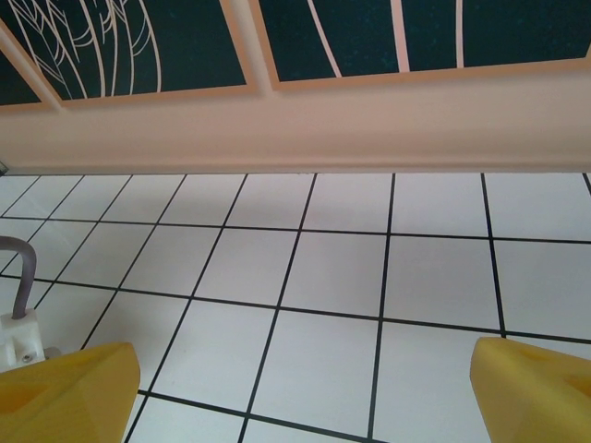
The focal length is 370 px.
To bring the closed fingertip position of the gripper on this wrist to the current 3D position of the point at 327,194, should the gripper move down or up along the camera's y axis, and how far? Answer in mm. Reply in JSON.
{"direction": "up", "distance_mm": 73}

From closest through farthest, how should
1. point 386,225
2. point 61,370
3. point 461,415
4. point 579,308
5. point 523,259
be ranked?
point 61,370, point 461,415, point 579,308, point 523,259, point 386,225

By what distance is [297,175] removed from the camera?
0.487 m

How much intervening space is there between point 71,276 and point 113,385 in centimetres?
44.2

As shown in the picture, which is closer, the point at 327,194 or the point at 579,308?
the point at 579,308

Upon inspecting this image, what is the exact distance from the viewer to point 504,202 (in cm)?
38.7

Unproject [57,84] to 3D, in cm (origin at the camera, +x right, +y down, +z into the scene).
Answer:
(-34.4, -20.4, 52.3)

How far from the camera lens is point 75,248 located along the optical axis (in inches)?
19.14

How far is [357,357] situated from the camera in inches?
12.34

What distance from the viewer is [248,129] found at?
0.500 meters

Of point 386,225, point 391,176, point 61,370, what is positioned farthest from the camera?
point 391,176

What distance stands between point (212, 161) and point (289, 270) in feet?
0.820

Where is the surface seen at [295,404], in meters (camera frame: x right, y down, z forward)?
(0.001, 0.148, 0.299)

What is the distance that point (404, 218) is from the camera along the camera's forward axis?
40.2cm

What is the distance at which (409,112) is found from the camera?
422 mm

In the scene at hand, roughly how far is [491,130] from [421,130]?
0.076 m

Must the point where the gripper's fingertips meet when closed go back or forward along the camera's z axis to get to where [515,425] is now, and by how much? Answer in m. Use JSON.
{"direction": "back", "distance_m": 0.018}

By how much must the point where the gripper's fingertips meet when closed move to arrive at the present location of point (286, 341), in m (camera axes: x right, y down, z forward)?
(-0.010, 0.073, 0.244)

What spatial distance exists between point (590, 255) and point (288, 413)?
30.4 cm

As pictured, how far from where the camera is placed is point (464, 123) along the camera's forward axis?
414 millimetres

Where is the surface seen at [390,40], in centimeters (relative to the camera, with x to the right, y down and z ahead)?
(9.7, -18.9, 36.9)

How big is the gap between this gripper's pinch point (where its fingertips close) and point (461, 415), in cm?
23.9

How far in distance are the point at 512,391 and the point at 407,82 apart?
1.253 feet

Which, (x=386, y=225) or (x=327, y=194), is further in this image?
(x=327, y=194)

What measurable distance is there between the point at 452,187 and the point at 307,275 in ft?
0.643

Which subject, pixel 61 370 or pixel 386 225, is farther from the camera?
pixel 386 225

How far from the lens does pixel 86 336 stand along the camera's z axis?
0.388 metres
